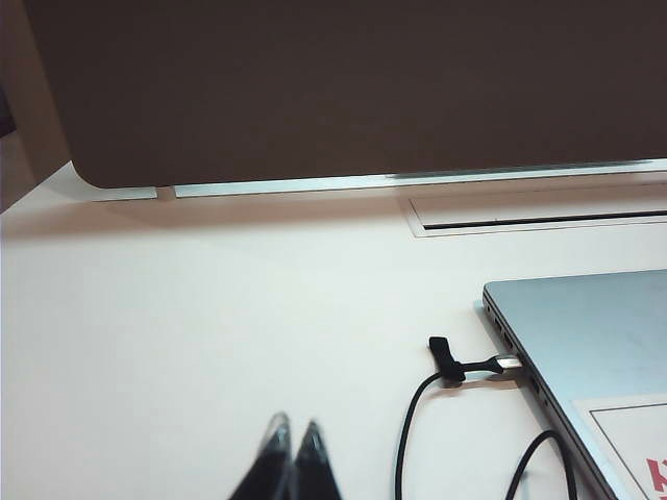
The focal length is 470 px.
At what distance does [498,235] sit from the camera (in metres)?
0.510

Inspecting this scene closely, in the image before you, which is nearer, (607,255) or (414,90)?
(607,255)

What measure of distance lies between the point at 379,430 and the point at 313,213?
0.336 m

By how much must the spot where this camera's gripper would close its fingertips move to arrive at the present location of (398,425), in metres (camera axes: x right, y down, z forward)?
(0.044, 0.069, 0.197)

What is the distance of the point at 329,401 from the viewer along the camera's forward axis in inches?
12.23

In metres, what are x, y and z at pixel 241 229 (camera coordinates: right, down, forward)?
(-0.116, -0.025, 0.544)

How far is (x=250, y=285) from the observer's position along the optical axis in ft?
1.438

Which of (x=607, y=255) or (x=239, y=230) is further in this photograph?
(x=239, y=230)

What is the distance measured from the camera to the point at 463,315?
388mm

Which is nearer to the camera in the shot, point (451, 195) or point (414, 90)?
point (414, 90)

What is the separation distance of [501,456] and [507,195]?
407 millimetres

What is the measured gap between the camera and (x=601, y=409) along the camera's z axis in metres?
0.272

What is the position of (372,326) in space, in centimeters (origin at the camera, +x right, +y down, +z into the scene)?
(2.4, 6.0, 38.0)

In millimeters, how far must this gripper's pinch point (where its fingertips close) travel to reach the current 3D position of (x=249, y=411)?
226

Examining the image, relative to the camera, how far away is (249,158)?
23.61 inches

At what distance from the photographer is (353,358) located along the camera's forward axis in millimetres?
346

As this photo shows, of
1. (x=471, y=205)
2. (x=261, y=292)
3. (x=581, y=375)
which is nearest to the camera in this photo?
(x=581, y=375)

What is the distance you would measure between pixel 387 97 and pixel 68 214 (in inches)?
16.69

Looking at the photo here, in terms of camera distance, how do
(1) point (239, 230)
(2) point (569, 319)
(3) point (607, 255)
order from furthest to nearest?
(1) point (239, 230) → (3) point (607, 255) → (2) point (569, 319)

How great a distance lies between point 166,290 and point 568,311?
34.1 cm

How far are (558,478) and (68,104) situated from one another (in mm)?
597

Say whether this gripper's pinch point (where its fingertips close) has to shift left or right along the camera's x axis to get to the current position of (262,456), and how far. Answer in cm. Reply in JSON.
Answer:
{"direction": "left", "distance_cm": 3.7}

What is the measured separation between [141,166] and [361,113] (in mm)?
283

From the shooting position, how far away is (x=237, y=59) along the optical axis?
53.4cm

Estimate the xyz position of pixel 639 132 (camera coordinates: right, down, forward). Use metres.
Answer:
(0.389, -0.155, 0.622)

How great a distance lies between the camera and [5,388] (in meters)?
0.331

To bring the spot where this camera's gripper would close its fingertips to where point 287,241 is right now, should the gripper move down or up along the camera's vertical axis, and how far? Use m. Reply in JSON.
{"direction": "up", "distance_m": 0.049}
